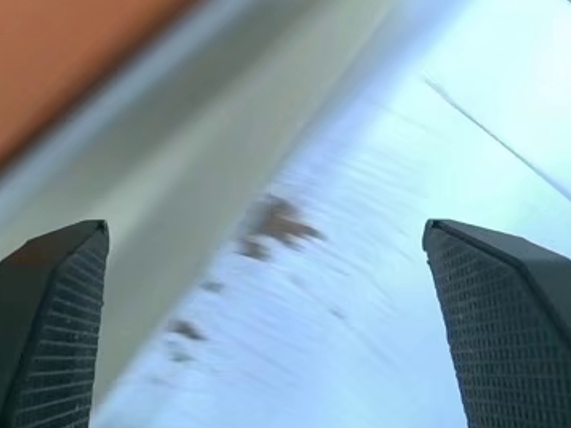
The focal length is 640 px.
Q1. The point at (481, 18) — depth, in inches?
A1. Maybe 7.2 inches.

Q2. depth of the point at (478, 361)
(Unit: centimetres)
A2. Somewhere near 9.0 centimetres.

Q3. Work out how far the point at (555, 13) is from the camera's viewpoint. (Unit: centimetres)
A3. It's 18.6 centimetres away.

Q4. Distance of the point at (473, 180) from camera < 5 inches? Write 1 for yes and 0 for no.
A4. 0

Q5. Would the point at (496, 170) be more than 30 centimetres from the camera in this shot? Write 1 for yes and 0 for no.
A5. 0

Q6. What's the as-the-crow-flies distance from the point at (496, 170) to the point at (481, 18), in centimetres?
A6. It comes to 4.3 centimetres.

